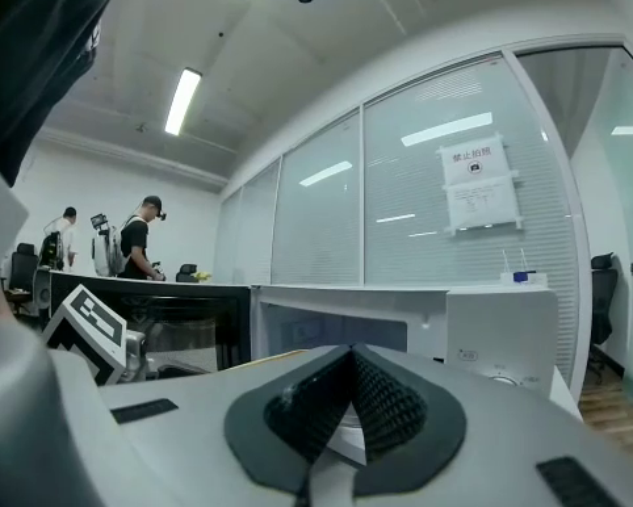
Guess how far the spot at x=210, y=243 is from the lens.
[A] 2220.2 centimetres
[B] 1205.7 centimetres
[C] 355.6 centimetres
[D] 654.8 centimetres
C
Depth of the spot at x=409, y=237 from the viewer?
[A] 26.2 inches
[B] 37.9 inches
B
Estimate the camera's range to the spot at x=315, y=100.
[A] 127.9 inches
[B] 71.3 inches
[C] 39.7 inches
B
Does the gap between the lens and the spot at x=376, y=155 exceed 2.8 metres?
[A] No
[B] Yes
A
